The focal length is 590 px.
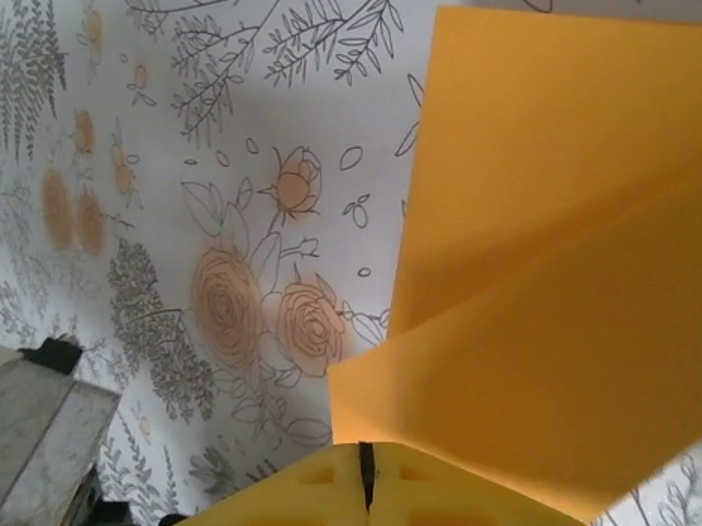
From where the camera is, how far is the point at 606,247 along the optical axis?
0.08 meters

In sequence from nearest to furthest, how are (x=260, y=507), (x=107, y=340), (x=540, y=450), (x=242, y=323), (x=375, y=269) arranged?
1. (x=260, y=507)
2. (x=540, y=450)
3. (x=375, y=269)
4. (x=242, y=323)
5. (x=107, y=340)

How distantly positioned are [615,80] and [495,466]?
0.216 ft

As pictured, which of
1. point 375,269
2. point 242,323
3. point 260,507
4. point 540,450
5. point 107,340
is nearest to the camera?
point 260,507

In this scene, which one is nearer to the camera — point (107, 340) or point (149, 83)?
point (149, 83)

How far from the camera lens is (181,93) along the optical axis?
18.9 cm

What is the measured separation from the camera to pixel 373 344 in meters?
0.14

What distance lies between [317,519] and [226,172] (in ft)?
0.41

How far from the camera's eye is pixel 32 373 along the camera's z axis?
111 mm

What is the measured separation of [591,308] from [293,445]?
0.372 feet

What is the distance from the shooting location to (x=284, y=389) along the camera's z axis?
0.568 ft

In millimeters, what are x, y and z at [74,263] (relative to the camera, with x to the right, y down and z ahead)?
(-131, 0, 280)

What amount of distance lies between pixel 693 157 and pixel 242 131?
0.398 feet

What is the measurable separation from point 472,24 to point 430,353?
60mm

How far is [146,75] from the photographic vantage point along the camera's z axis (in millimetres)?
204

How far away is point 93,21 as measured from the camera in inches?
8.95

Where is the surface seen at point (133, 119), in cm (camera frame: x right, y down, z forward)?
(-8.0, -5.3, 21.6)

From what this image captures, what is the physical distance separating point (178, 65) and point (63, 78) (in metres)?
0.10

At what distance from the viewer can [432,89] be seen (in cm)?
11.4

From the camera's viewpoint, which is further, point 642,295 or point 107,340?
point 107,340

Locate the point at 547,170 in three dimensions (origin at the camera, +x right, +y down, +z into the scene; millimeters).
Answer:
(32, -15, 96)

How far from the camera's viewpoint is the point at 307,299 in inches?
6.28

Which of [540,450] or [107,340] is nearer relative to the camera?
[540,450]
